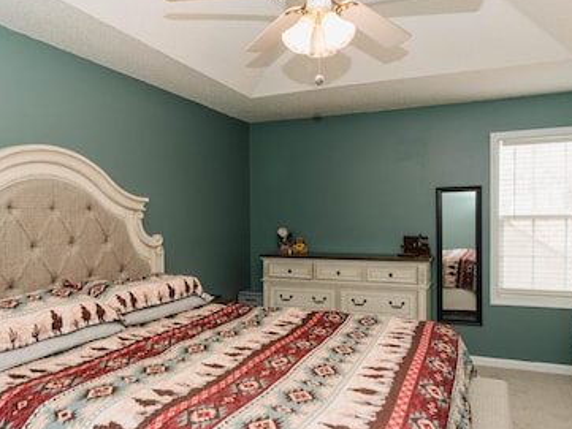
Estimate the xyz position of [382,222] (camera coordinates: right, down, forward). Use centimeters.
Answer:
(93, 9, 516)

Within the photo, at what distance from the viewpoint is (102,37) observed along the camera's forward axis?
2937 mm

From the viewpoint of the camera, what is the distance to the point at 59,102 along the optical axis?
3.06 metres

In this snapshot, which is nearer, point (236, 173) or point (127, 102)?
point (127, 102)

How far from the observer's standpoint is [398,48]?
3878 mm

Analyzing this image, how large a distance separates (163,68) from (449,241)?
300 cm

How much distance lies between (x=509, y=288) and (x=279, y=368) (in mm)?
3414

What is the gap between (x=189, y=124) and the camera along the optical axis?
441cm

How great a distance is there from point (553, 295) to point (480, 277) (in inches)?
23.2

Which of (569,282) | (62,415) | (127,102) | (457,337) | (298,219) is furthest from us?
(298,219)

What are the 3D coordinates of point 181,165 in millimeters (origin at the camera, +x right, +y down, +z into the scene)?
(-870, -401, 4273)

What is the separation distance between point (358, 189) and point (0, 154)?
3.47 metres

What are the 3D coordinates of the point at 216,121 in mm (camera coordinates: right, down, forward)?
(-663, -871, 4903)

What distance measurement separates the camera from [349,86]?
4259mm

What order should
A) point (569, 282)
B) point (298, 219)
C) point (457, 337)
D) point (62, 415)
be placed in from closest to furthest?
point (62, 415)
point (457, 337)
point (569, 282)
point (298, 219)

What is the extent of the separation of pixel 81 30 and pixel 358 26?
1515 mm

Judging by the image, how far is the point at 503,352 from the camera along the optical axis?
188 inches

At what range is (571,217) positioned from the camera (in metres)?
4.61

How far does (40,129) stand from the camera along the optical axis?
115 inches

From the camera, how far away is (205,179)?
4.68 m

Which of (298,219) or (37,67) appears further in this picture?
(298,219)

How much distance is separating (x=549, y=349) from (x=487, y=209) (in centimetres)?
132

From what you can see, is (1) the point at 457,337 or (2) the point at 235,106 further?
(2) the point at 235,106
